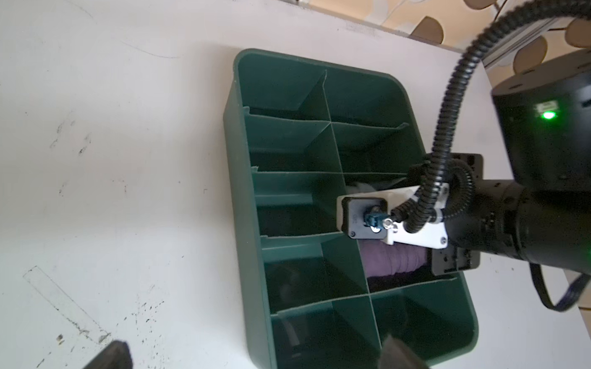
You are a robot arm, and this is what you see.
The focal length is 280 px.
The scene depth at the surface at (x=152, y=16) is 35 centimeters.
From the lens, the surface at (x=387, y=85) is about 38 centimeters away.
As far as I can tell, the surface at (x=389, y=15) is 60 centimeters from the camera.
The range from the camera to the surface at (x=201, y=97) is 34 centimeters.
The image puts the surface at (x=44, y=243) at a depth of 22 centimeters.
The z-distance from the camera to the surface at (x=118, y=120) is 28 centimeters.
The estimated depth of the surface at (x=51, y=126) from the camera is 25 centimeters.
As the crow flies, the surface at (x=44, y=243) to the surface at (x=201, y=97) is 22 centimeters.
